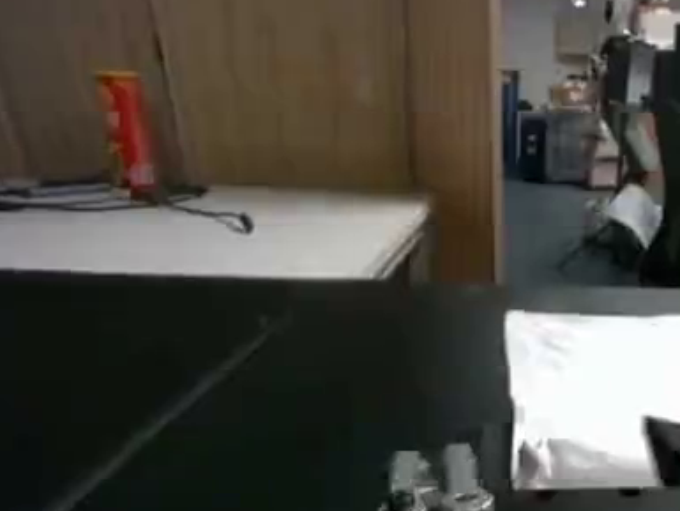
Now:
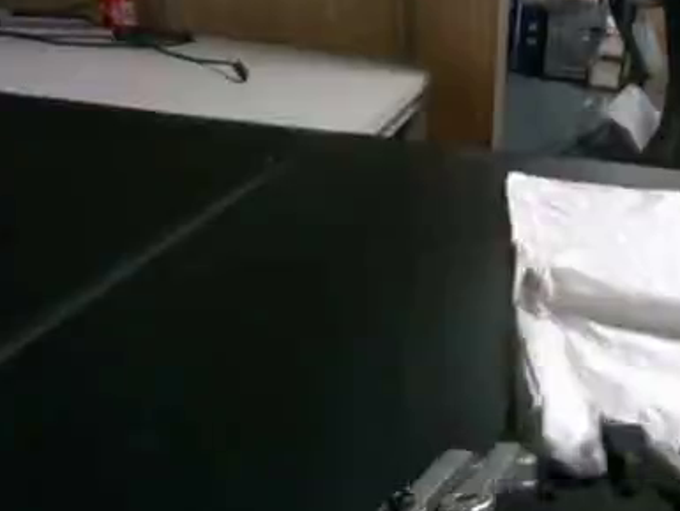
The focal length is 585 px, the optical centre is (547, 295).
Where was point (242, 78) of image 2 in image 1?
[248, 229]
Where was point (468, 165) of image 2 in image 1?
[467, 304]
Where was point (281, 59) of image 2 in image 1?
[288, 204]
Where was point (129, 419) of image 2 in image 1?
out of view
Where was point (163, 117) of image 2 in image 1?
[165, 281]
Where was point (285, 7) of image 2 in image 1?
[293, 152]
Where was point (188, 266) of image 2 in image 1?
[168, 459]
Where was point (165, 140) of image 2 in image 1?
[164, 307]
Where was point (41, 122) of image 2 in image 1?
[46, 300]
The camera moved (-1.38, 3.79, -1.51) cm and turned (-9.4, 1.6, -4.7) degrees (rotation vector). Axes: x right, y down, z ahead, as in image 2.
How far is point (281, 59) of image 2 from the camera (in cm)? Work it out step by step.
Match in image 1: (288, 204)
Lens distortion: small
With the camera's turn undone = (288, 204) rotated by (9.4, -1.6, 4.7) degrees = (269, 77)
Disparity in y = 77 - 59 = 18 px
Pixels from centre = 77 - 295 = -218 px
Depth = (focal length * move down - pixels from centre * move ahead) / disparity = (585 * 3.79 - (-218) * (-1.51)) / 18 = (2217.15 - 329.18) / 18 = 1887.97 / 18 = 104.9 cm
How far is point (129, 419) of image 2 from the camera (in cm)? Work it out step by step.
Match in image 1: out of view, so can't triangulate
Depth by eye ≈ 23.1 cm
